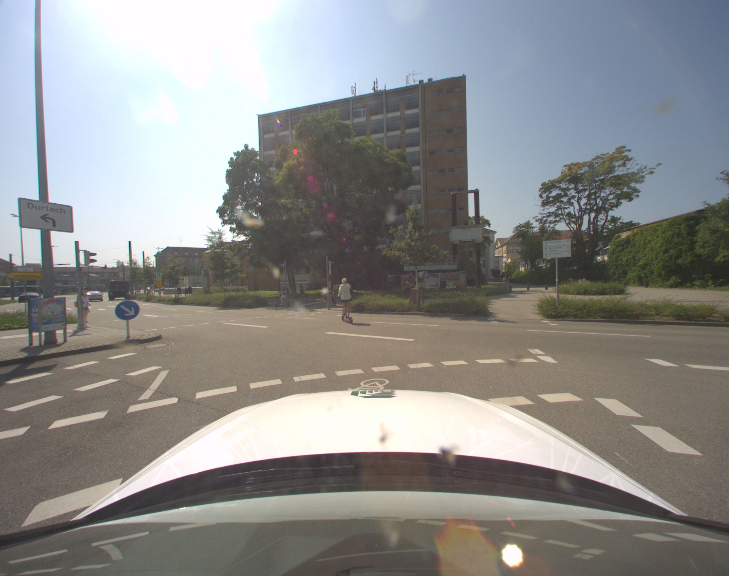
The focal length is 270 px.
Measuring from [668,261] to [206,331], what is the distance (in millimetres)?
33761

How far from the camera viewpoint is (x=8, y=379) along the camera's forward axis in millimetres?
4915

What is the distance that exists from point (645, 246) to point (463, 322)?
2783 centimetres

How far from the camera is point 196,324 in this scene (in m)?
12.1

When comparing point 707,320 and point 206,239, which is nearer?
point 707,320

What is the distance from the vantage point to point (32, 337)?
957 cm

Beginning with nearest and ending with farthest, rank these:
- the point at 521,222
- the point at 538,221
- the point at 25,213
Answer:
the point at 25,213 → the point at 538,221 → the point at 521,222

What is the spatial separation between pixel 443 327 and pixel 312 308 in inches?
446

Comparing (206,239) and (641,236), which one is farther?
(641,236)

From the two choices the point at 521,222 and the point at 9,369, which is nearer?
the point at 9,369

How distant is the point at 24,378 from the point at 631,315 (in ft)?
58.4

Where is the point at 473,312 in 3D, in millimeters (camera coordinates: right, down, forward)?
(5019, 1260, 13187)

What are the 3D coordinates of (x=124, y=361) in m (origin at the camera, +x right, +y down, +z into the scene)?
(-5.34, 1.62, 5.93)

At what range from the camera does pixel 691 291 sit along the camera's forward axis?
749 inches

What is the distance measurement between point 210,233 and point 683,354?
28.8 meters

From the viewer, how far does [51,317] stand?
542 inches

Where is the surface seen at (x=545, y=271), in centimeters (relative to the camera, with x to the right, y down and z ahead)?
(2656, -215, 4111)

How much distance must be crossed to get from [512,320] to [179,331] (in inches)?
516

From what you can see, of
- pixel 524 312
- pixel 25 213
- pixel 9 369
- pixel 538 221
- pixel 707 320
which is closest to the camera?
pixel 9 369

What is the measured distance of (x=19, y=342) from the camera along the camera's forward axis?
8.50m

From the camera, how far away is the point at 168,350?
6.93 m

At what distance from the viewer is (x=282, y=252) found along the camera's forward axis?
93.0 feet

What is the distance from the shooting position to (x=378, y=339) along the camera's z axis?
7.80m
